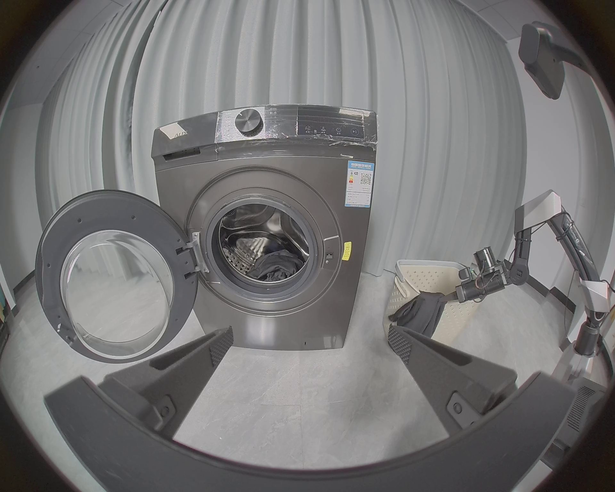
What's the camera depth reading for the washing machine at (275,224) (millimetres)?
=> 713 mm.
How far is the spot at (424,249) from the washing machine at (275,224) (millimetres)?
=> 1098 mm.
Now find how far the spot at (345,293) is from the spot at (377,243). I need it in millimetres.
=> 698 mm.
Report the depth value at the spot at (176,266). I need it in millimetres.
=> 369 mm.
please estimate depth for the spot at (424,249)
I need it in millimetres.
=> 1091 mm.
